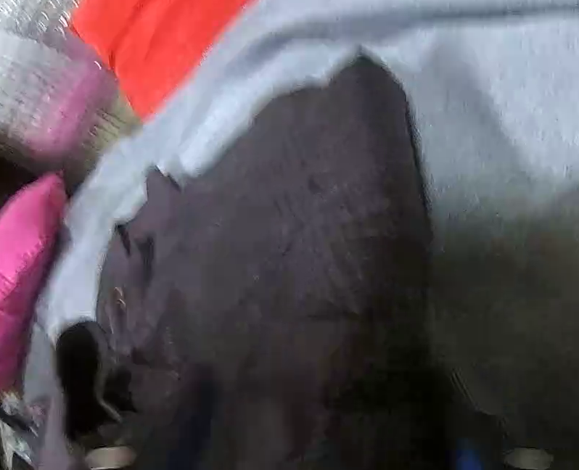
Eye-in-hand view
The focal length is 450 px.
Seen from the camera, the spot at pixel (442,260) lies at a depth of 14 cm.
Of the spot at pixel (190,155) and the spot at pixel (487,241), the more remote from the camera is the spot at pixel (190,155).
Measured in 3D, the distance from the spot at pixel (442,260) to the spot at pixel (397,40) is 12 cm.
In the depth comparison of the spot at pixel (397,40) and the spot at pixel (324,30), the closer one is the spot at pixel (397,40).
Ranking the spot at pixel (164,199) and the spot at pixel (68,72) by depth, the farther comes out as the spot at pixel (68,72).
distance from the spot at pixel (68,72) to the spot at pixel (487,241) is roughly 95 cm
